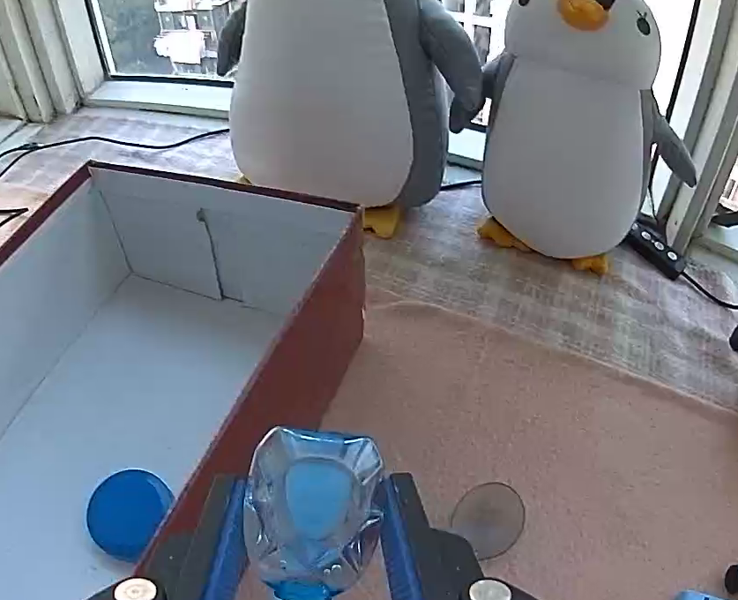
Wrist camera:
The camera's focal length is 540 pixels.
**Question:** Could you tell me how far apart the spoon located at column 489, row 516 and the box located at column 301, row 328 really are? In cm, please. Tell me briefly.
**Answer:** About 13.5 cm, straight-line.

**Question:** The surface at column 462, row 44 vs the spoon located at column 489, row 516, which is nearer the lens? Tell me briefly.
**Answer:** The spoon located at column 489, row 516 is in front.

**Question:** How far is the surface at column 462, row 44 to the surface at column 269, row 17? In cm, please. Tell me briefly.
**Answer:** It's about 13.5 cm.

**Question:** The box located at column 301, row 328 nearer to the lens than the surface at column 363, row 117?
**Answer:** Yes

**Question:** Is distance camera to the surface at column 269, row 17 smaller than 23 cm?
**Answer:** No

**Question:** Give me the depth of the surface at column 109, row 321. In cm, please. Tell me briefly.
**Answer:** The depth is 35.0 cm.

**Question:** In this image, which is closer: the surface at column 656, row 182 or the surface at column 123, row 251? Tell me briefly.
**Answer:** The nearer one is the surface at column 123, row 251.

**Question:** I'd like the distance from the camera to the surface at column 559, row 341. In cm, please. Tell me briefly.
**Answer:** 35.0 cm.

